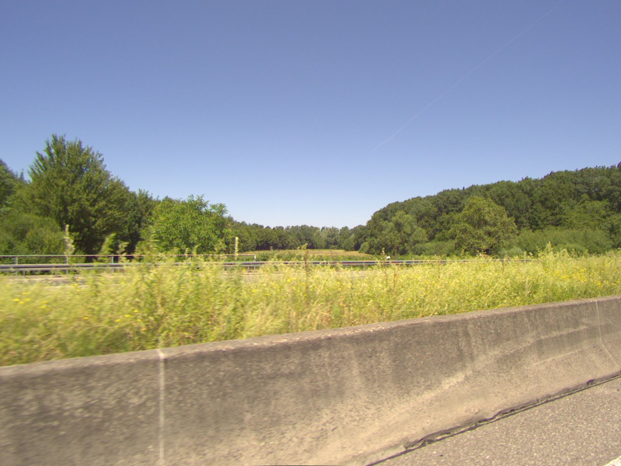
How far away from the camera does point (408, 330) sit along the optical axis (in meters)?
3.04

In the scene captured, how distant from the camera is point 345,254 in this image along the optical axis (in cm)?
3205

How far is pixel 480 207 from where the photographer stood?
244 ft

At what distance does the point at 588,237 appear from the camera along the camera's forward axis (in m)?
76.3

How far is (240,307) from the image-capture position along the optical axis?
10.6ft

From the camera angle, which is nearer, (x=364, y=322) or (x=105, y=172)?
(x=364, y=322)

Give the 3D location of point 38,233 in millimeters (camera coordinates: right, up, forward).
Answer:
(-15397, -56, 21232)

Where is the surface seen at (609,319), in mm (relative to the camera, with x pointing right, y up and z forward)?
(3679, -1024, 4789)

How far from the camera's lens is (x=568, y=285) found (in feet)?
17.6

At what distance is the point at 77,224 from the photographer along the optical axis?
33.7 m

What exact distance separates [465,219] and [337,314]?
80.2 m

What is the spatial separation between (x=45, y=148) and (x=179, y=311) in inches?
1580

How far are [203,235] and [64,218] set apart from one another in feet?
48.6

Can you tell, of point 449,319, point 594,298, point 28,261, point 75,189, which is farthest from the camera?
point 75,189

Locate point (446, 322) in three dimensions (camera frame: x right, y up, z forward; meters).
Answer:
(1.18, -0.75, 3.35)

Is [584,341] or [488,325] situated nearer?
[488,325]

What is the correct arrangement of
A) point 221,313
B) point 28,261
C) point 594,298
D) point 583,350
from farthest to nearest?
point 28,261, point 594,298, point 583,350, point 221,313

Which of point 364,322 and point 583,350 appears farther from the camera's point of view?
point 583,350

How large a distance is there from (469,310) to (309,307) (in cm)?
177

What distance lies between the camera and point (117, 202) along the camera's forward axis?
3712 centimetres

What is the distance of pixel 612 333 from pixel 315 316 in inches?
167

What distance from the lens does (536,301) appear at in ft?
14.8

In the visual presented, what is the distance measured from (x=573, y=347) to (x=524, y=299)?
68 centimetres
